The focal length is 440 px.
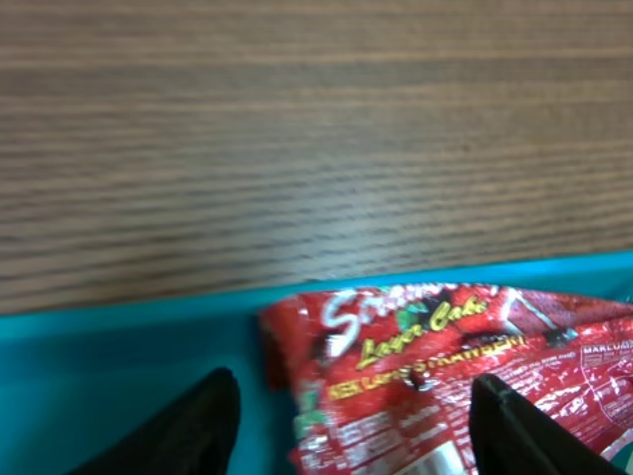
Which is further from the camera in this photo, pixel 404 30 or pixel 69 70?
pixel 404 30

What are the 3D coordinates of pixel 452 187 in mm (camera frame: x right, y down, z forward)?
(49, -18, 152)

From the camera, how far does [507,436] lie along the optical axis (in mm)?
71

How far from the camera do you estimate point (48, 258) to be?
12.8 cm

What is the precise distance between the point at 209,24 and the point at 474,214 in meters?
0.112

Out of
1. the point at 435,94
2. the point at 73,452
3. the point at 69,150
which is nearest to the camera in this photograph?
the point at 73,452

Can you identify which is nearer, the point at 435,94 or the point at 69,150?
the point at 69,150

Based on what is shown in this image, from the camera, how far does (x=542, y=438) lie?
0.204 ft

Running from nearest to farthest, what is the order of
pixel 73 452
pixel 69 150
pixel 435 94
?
pixel 73 452 < pixel 69 150 < pixel 435 94

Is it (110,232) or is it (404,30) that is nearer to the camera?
(110,232)

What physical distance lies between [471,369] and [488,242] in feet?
0.168

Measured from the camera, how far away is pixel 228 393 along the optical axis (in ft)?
0.297

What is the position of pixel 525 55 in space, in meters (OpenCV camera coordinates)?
(0.086, -0.075, 0.171)

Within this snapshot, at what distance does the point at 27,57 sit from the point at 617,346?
0.645ft

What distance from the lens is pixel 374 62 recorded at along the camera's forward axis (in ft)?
0.522

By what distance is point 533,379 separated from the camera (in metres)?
0.116

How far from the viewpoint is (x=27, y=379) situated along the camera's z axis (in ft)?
0.376

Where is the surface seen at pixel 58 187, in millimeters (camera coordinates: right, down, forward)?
(-74, -15, 133)

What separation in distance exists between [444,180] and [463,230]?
0.019m

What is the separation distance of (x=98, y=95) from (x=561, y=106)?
169 millimetres

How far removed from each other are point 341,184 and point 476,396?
80 mm

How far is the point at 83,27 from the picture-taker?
14.5 cm

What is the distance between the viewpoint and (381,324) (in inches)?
4.47
